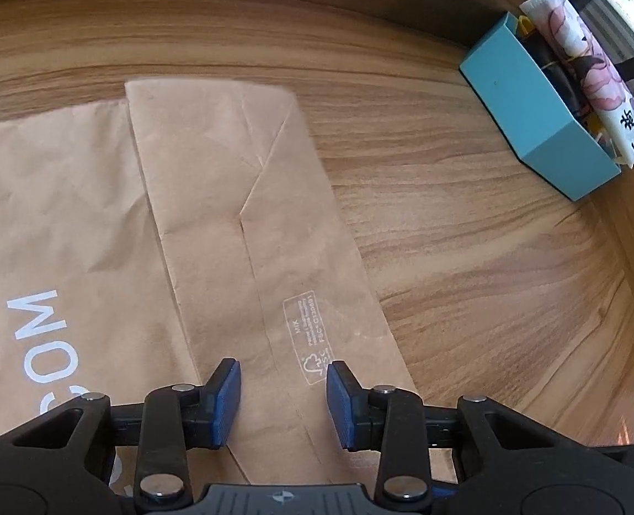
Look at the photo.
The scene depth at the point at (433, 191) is 30.3 cm.
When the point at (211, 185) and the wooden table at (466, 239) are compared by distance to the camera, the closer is the point at (211, 185).
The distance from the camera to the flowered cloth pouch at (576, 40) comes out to 34.9 cm.
